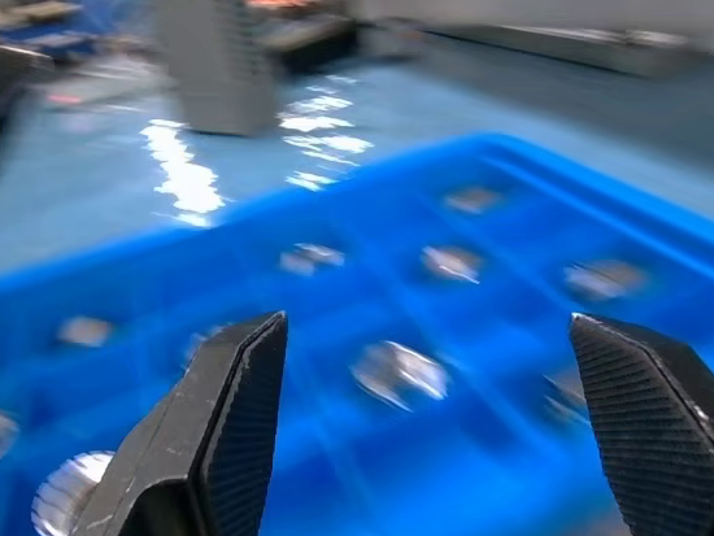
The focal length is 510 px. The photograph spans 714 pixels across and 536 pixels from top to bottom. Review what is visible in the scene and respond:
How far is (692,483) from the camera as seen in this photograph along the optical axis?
6.5 cm

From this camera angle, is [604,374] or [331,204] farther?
[331,204]

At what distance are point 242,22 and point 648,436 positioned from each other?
56.3cm

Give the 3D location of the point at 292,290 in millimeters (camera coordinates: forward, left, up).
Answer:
(237, 29, -10)

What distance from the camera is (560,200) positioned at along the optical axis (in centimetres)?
24.3

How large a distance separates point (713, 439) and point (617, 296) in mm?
151

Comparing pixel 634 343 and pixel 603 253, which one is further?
pixel 603 253

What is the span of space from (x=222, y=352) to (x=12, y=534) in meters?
0.13

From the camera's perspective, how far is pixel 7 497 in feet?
0.55

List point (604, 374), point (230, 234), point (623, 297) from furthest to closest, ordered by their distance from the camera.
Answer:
point (230, 234), point (623, 297), point (604, 374)

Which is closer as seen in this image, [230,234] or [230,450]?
[230,450]

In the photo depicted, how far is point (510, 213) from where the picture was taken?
0.26 m

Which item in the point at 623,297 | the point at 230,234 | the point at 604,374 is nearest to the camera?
the point at 604,374

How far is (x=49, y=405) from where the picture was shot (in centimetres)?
20.2

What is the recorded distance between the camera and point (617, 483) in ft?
0.27

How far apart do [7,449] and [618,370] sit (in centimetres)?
20.5

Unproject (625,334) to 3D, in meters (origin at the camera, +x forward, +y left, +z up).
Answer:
(0.084, -0.045, -0.011)

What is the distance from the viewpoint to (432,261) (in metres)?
0.24

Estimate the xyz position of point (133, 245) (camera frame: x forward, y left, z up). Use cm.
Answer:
(26.5, 11.4, 1.1)

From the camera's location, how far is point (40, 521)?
0.529ft

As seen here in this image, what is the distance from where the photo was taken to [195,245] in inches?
10.70

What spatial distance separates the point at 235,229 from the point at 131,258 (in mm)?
54
